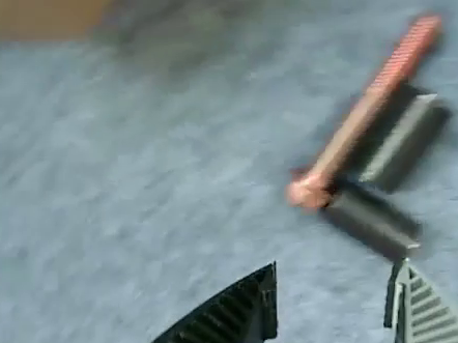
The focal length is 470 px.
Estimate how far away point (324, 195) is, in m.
0.163
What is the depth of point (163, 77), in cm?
15.5
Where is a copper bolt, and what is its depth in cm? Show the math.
Location: (308, 189)
Endpoints: (299, 205), (441, 22)
Span in the image = sqrt((441 - 299)^2 + (205 - 22)^2) = 232 px
Actual span ≈ 7.4 cm
Depth = focal length * actual span / span in the image = 470 * 7.4 / 232 = 15.0 cm
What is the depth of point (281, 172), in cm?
16.6
